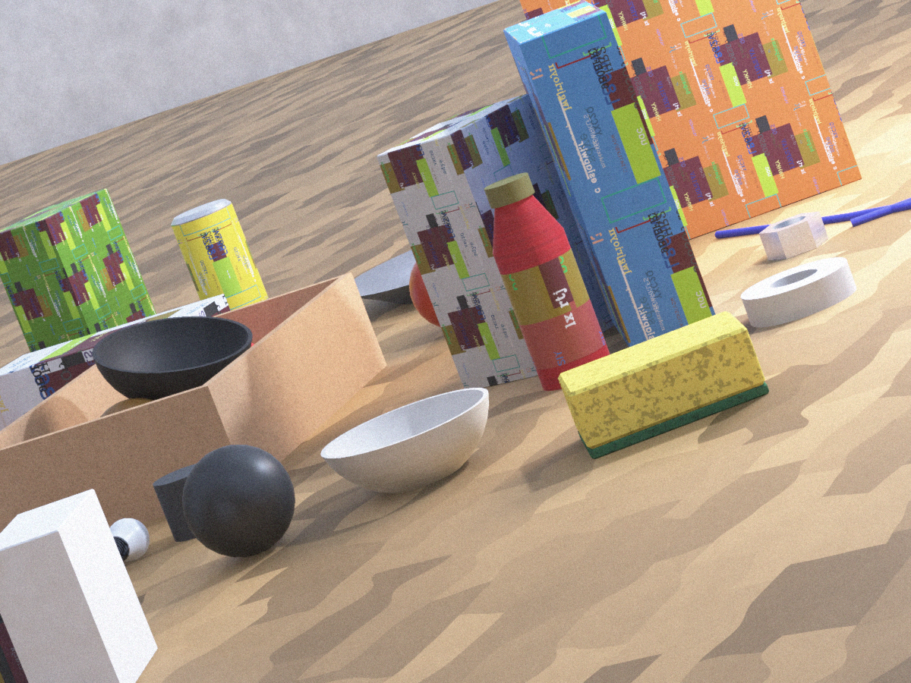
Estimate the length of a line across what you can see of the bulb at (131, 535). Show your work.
Actual size ~ 2.6 cm
Edges: (124, 518), (140, 557)
Size in the image = sqrt((140 - 124)**2 + (557 - 518)**2) = 42 px
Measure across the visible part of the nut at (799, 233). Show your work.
Actual size ~ 4.3 cm
Edges: (764, 247), (823, 225)
Size in the image = sqrt((823 - 764)**2 + (247 - 225)**2) = 63 px
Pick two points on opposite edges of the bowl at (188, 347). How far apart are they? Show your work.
Actual size ~ 11.4 cm
Edges: (102, 375), (249, 329)
Size in the image = sqrt((249 - 102)**2 + (375 - 329)**2) = 154 px
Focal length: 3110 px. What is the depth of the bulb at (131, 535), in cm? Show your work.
Depth = focal length * actual size / size in the image = 3110 * 2.6 / 42 = 192.5 cm
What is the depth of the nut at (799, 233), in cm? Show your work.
Depth = focal length * actual size / size in the image = 3110 * 4.3 / 63 = 212.3 cm
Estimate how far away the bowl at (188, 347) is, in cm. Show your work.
Depth = focal length * actual size / size in the image = 3110 * 11.4 / 154 = 230.2 cm
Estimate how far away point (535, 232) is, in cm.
197.0
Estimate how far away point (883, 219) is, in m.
2.151
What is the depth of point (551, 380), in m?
1.990
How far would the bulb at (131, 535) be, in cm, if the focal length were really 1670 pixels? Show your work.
Depth = focal length * actual size / size in the image = 1670 * 2.6 / 42 = 103.4 cm
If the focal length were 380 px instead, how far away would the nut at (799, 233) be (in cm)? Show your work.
Depth = focal length * actual size / size in the image = 380 * 4.3 / 63 = 25.9 cm
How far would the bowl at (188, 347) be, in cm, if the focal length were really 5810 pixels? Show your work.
Depth = focal length * actual size / size in the image = 5810 * 11.4 / 154 = 430.1 cm
